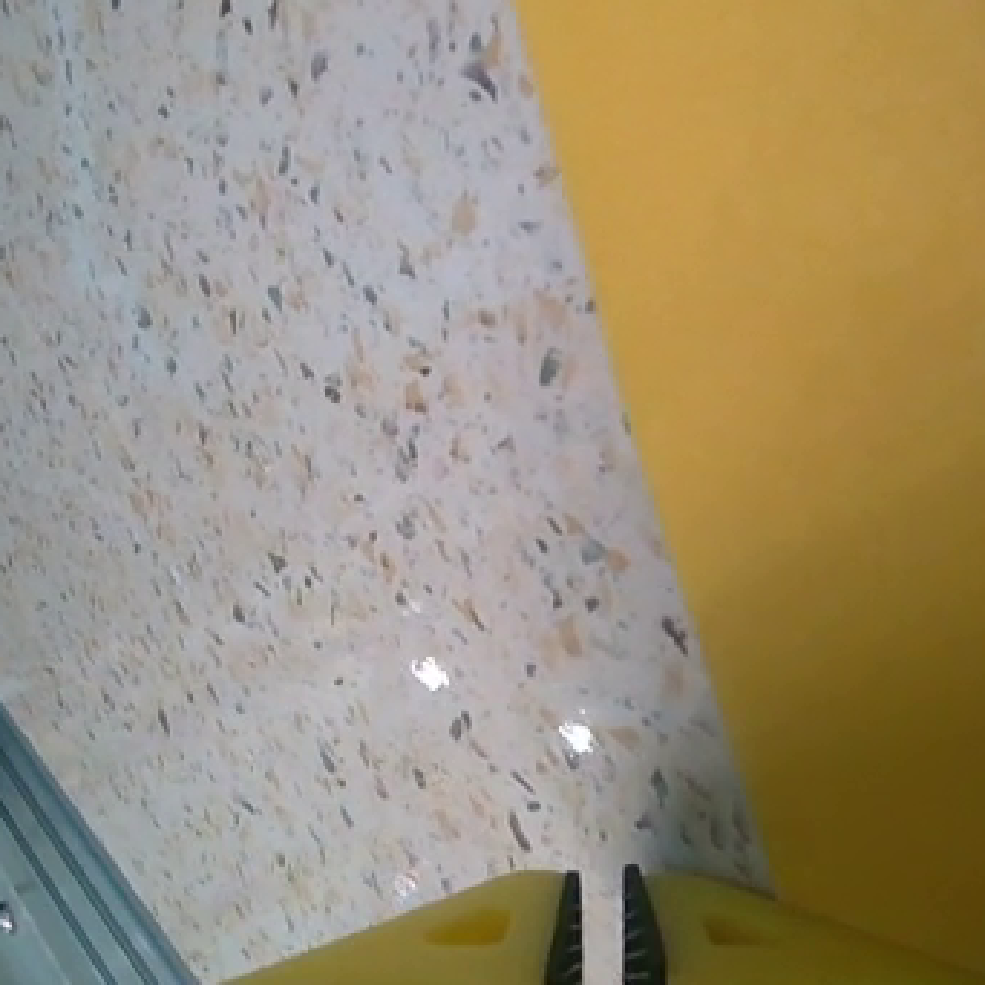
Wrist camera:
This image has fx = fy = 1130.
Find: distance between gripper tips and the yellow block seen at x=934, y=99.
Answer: Approx. 7 centimetres.
